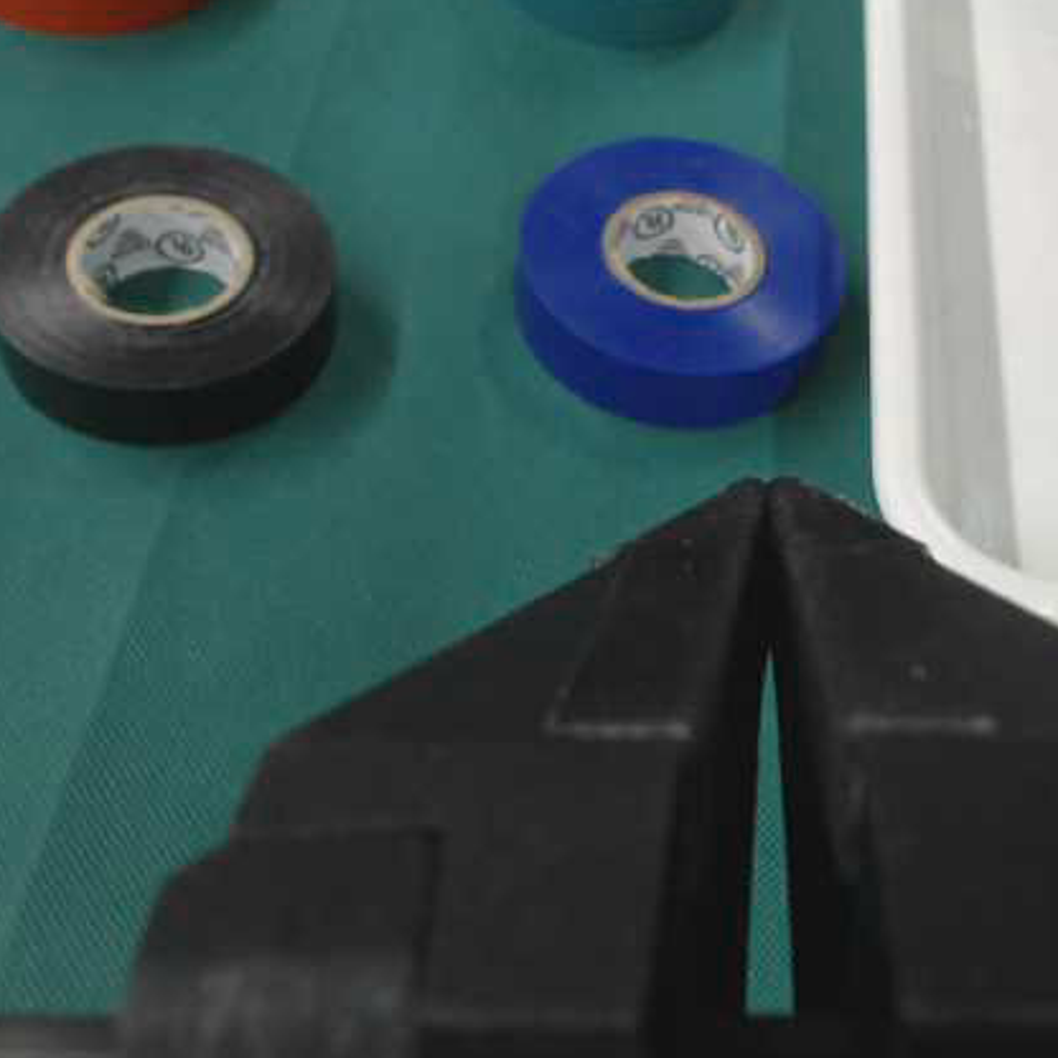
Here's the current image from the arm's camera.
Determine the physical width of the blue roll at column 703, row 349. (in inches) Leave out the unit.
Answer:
2.9
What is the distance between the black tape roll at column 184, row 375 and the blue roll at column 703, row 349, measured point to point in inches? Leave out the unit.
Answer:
4.2
